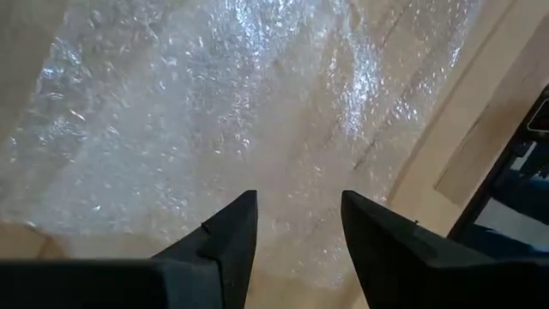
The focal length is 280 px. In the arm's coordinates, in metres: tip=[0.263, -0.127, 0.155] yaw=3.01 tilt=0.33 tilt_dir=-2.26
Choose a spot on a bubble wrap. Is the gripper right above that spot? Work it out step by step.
Bubble wrap: at (208, 99)
Going straight down, the gripper lands at: (258, 166)
Error right in the image ≈ -0.044 m
Error up in the image ≈ 0.060 m
Image right, in the arm's axes = (cos(yaw), sin(yaw)) = (cos(3.01), sin(3.01)) = (-0.991, 0.131)
Image up, in the arm's axes = (-sin(yaw), cos(yaw)) = (-0.131, -0.991)
Move = error right × image right + error up × image up = -0.044 × (-0.991, 0.131) + 0.060 × (-0.131, -0.991) = (0.036, -0.065) m
Target = tip + move = (0.263, -0.127) + (0.036, -0.065) = (0.299, -0.192) m
Distance to move = √(0.036² + (-0.065)²) = 0.074 m
Lined up (within 0.02 m)? 0.074 ≥ 0.02, so no
